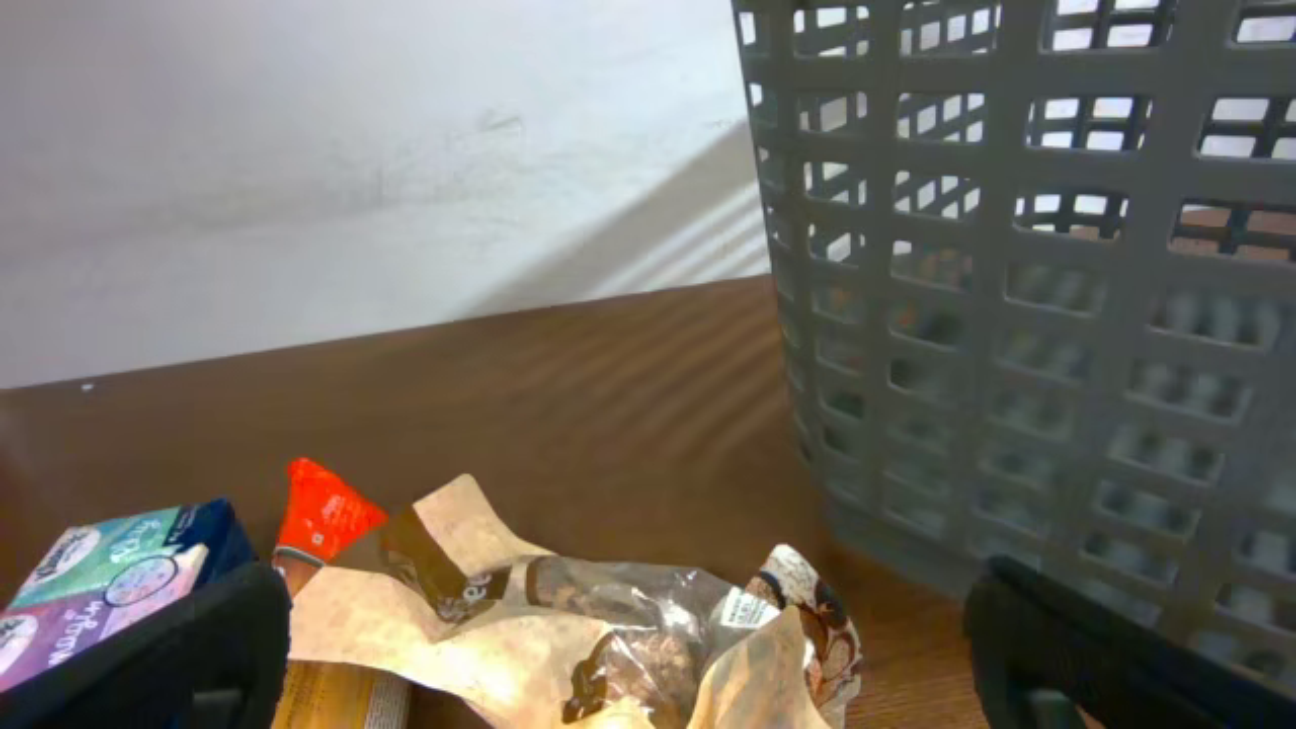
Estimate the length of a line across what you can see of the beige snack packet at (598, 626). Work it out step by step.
Physical size ≈ 18.5 cm
Edge pixels: (329, 567), (857, 684)
Size in the image = sqrt((857 - 329)^2 + (684 - 567)^2) = 541 px
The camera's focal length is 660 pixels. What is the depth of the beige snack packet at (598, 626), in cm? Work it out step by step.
Depth = focal length * physical size / size in the image = 660 * 18.5 / 541 = 22.6 cm
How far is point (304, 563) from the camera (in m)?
0.27
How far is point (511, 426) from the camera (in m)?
0.46
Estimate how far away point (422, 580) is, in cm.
26.5
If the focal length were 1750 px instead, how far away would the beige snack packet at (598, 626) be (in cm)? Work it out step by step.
Depth = focal length * physical size / size in the image = 1750 * 18.5 / 541 = 59.8 cm
